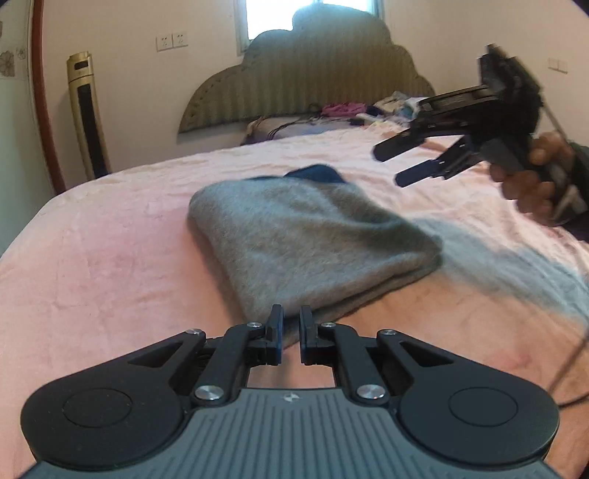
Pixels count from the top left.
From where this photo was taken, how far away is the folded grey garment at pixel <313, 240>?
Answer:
243 millimeters
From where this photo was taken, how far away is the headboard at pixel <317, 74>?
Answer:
1429 millimeters
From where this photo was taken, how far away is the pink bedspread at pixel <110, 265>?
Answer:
280 millimeters
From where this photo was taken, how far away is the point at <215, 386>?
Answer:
62 millimeters
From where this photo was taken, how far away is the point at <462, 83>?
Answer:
1697 millimeters
